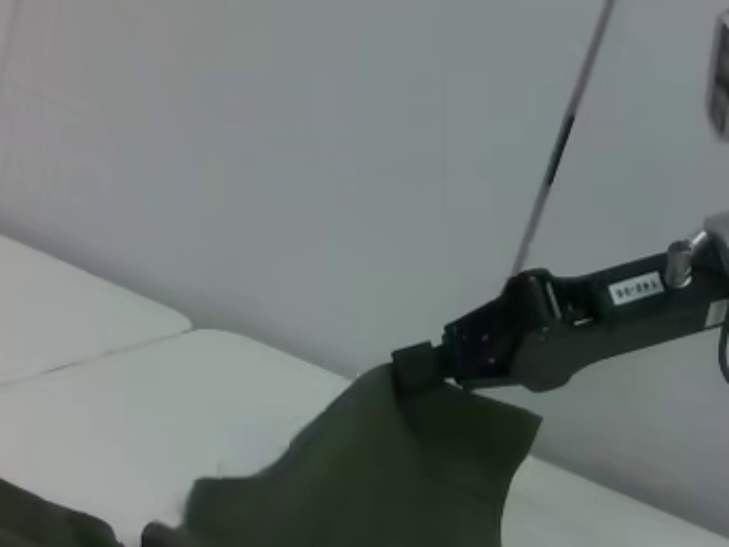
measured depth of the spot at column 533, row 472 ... 75 centimeters
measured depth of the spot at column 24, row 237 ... 89 centimeters
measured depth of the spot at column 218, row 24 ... 83 centimeters
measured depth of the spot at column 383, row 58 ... 79 centimeters
